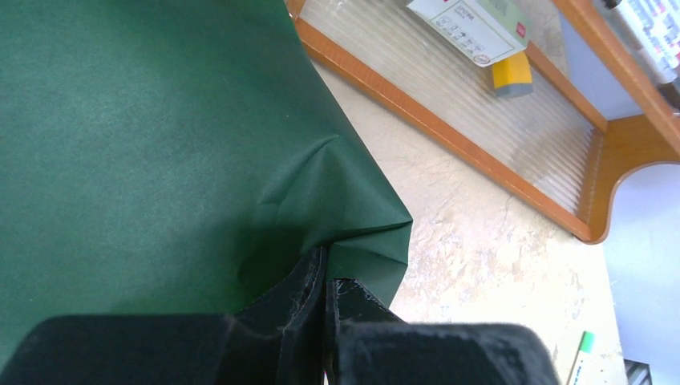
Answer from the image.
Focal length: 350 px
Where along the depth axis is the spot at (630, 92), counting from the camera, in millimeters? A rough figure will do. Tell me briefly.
About 259 mm from the camera.
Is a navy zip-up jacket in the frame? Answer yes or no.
no
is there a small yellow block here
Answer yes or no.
yes
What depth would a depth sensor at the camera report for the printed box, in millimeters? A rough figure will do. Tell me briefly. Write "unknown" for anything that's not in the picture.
Depth: 314 mm.
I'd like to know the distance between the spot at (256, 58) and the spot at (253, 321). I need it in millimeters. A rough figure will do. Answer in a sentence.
It comes to 136 mm.
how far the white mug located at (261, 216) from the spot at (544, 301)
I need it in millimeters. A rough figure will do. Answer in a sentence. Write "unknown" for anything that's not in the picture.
unknown
